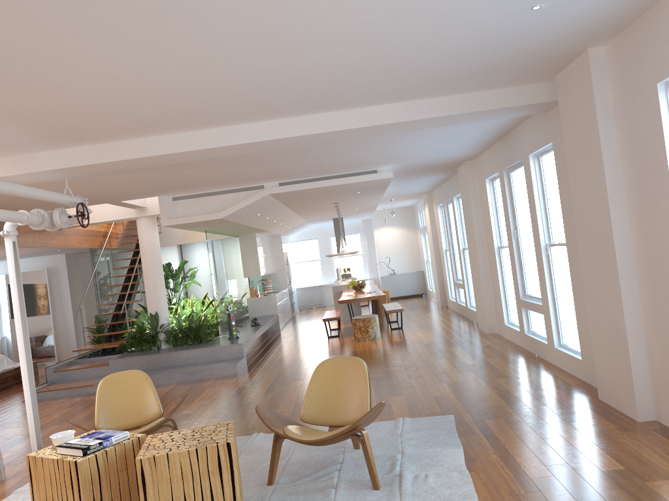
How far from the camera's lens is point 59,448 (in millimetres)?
3571

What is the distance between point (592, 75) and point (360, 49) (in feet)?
6.08

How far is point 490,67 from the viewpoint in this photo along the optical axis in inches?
176

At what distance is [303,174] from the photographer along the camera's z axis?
813 centimetres

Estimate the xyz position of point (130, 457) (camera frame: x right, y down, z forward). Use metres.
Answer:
(-1.29, 1.31, 3.66)

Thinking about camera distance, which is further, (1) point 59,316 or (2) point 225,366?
(1) point 59,316

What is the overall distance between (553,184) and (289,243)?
1220cm

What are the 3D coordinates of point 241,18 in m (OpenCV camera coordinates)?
(-0.48, -1.21, 3.01)

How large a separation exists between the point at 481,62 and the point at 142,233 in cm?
685

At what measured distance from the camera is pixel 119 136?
16.7 feet

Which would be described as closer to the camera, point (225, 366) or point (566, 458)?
point (566, 458)

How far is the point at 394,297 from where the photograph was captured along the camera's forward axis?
57.9ft

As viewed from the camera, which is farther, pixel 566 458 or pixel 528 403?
pixel 528 403

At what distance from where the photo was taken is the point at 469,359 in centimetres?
731

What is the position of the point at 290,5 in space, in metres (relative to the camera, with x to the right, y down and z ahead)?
(-0.22, -1.24, 2.93)

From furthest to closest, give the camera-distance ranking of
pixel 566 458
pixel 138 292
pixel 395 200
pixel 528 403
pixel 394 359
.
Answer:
pixel 395 200 > pixel 138 292 > pixel 394 359 > pixel 528 403 > pixel 566 458

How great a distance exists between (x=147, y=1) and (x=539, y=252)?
198 inches

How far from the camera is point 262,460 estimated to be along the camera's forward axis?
4.50 meters

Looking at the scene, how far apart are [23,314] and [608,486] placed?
5190 mm

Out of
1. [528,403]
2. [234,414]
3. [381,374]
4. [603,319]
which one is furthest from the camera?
[381,374]

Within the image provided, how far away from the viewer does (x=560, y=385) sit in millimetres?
5556

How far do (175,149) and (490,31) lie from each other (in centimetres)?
293

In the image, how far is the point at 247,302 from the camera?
13223 mm
